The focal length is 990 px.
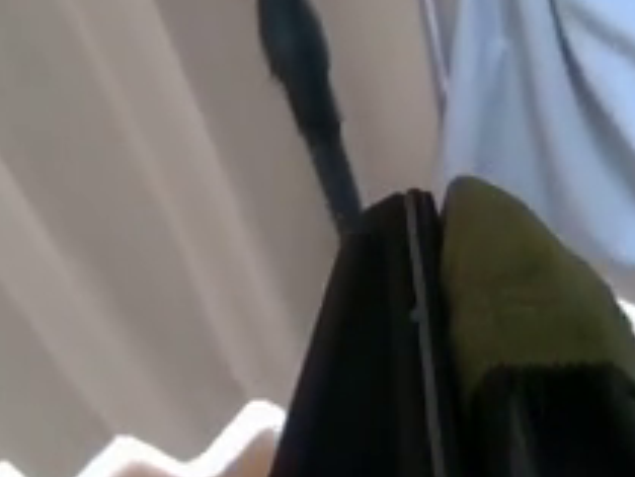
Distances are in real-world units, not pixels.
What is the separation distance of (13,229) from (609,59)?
57.3cm

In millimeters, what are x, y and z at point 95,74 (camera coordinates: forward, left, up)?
(848, 186, 139)

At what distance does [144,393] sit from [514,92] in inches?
24.61

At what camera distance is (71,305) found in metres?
1.053

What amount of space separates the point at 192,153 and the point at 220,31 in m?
0.135

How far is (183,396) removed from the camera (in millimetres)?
1221

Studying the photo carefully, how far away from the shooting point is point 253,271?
1.077 meters

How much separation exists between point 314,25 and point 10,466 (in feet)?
2.990

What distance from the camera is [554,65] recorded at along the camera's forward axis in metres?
0.735

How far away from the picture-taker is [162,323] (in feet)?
3.634

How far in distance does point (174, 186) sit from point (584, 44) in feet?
1.412

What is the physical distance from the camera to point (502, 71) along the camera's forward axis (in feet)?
2.541

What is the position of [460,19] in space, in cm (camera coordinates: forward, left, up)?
(75.2, -10.9, 16.6)

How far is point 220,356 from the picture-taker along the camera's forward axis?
46.18 inches

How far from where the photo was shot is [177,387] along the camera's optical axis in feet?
3.940

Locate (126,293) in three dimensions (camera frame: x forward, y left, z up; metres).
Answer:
(1.056, 0.202, -0.058)

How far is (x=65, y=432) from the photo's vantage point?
3.999 feet

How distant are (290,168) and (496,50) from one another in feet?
0.932
